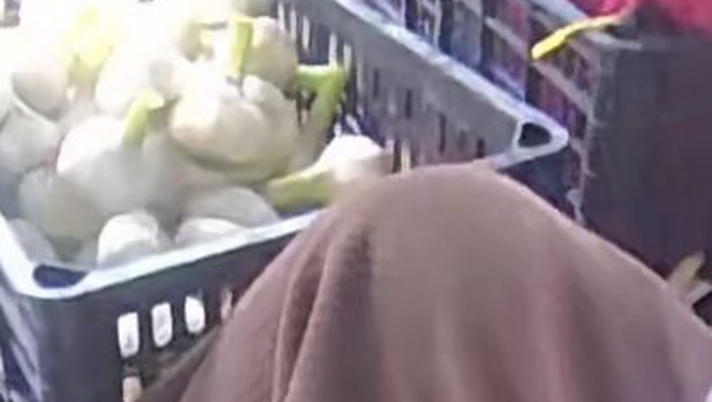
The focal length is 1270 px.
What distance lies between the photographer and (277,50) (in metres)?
0.89

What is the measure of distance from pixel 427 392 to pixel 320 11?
44.5cm

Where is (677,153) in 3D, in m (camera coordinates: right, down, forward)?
(0.212, -0.033, 0.873)

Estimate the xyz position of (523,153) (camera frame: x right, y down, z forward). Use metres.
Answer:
(0.087, -0.025, 0.680)

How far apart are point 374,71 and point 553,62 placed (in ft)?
0.41

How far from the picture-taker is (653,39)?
80.2 centimetres

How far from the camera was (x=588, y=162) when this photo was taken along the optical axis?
0.86 metres

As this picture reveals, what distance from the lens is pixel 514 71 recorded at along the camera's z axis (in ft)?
3.25

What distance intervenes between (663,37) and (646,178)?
117mm

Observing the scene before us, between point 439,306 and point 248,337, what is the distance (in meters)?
0.10

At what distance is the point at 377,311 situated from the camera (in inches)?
19.38

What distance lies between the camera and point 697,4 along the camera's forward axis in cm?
80.4

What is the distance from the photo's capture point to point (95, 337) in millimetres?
590

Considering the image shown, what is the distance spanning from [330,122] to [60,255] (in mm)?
238

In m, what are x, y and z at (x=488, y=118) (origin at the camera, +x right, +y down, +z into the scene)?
(0.074, -0.047, 0.731)

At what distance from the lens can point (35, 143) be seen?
0.78m

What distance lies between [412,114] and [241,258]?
269mm

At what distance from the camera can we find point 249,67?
0.87 m
